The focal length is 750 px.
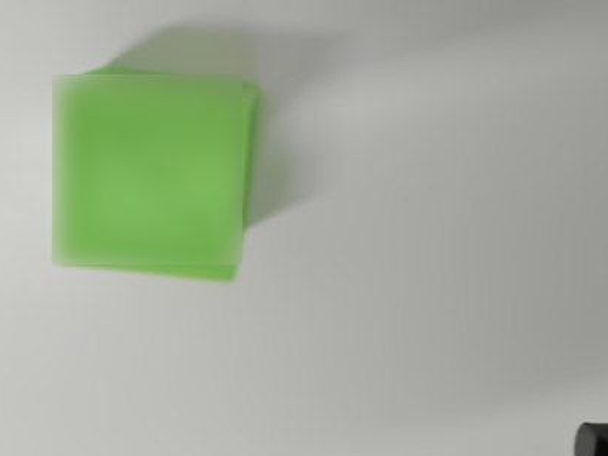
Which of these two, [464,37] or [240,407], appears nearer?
[464,37]

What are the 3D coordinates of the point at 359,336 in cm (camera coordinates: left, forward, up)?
(-2.1, 28.6, -4.1)

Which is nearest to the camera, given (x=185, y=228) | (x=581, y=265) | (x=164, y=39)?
(x=185, y=228)

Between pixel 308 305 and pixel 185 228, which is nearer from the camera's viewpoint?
pixel 185 228

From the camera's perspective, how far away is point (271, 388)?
29.2cm

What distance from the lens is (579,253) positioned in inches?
10.90

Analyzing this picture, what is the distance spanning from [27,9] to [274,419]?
0.573ft

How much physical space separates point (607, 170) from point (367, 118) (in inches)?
3.40

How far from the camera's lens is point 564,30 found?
0.255 meters

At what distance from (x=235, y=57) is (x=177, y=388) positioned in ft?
0.421

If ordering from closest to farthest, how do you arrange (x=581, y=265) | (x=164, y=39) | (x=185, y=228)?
(x=185, y=228) < (x=164, y=39) < (x=581, y=265)

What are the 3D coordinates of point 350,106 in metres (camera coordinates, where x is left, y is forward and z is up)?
(-0.016, 0.262, 0.042)

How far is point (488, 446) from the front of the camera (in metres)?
0.299

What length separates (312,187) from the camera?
270mm

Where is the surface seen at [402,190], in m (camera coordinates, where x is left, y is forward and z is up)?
(-0.035, 0.270, 0.013)

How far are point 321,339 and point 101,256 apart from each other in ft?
0.325

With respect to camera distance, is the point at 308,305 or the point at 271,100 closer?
the point at 271,100

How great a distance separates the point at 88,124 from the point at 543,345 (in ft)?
0.605

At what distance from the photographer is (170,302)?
282 millimetres

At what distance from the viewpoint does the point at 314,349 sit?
28.7 cm

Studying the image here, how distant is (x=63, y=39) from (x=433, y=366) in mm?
179

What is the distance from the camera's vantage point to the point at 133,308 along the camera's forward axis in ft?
0.926

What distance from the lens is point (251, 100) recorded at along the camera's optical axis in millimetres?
226
